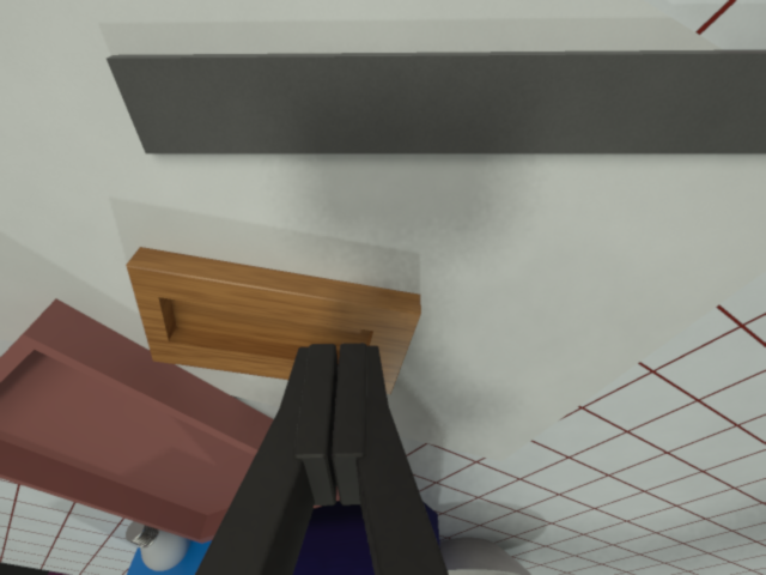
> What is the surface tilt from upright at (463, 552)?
45°
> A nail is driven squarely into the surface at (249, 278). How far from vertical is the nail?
89°
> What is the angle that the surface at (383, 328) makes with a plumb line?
90°
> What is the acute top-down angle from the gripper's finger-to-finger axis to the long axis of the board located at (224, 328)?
12°
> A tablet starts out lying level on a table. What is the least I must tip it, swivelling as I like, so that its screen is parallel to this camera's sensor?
42°
